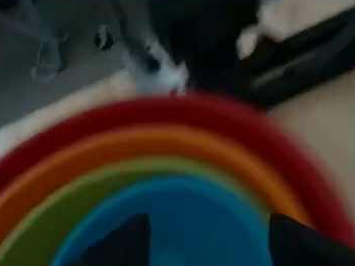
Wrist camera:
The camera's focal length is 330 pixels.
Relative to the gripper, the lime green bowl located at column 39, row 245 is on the left.
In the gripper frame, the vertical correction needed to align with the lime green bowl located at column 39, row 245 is 2.4 inches down.
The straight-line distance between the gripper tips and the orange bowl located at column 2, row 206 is 6.4 inches.
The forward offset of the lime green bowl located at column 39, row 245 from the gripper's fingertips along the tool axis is 3.4 inches.
